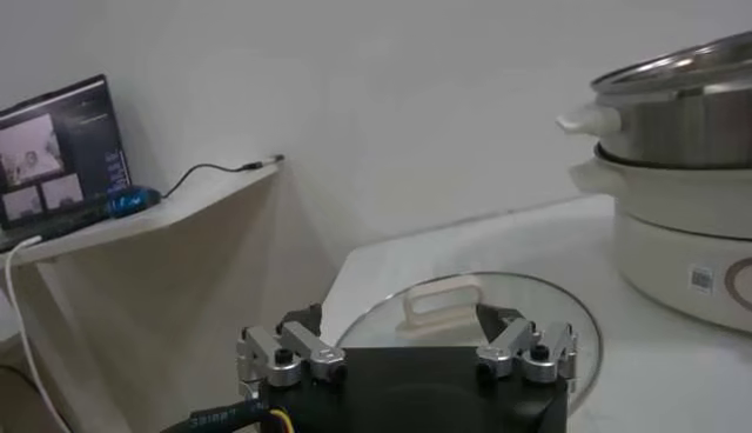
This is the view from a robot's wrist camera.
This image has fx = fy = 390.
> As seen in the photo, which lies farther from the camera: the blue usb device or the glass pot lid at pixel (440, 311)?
The blue usb device.
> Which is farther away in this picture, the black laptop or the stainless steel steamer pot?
The black laptop.
